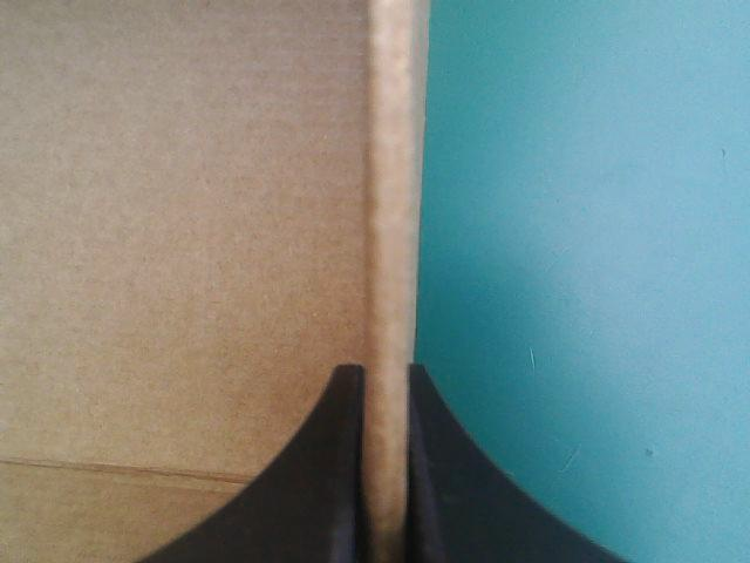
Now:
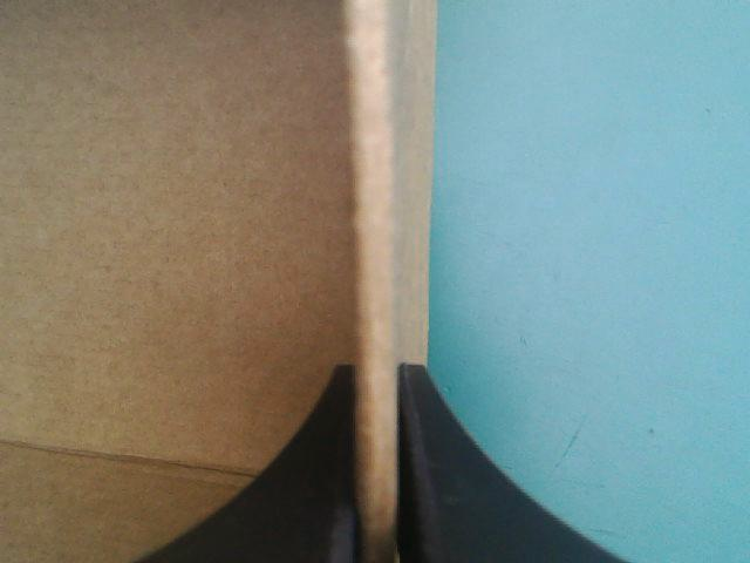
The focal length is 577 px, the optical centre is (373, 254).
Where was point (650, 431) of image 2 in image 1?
[647, 447]
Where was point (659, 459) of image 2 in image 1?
[654, 475]
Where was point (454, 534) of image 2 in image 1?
on the gripper
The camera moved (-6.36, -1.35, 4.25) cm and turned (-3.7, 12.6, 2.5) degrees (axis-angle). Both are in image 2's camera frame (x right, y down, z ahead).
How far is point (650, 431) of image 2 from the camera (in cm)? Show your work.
Same point in image 1: (647, 447)
Lens distortion: small
Corrected for the turn = (647, 447) rotated by (3.7, -12.6, -2.5) degrees = (507, 385)
Parallax in x = 507 - 650 = -143 px
Pixels from centre = 507 - 373 = 134 px
Depth = (focal length × move right - pixels from centre × move ahead) / parallax = (577 × (-6.36) - 134 × 4.25) / (-143) = (-3669.72 - 569.5) / (-143) = -4239.22 / (-143) = 29.6 cm
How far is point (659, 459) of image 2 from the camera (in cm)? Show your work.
Same point in image 1: (654, 475)
Lens distortion: small
Corrected for the turn = (654, 475) rotated by (3.7, -12.6, -2.5) degrees = (514, 410)
Parallax in x = 514 - 659 = -145 px
Pixels from centre = 514 - 373 = 141 px
Depth = (focal length × move right - pixels from centre × move ahead) / parallax = (577 × (-6.36) - 141 × 4.25) / (-145) = (-3669.72 - 599.25) / (-145) = -4268.97 / (-145) = 29.4 cm
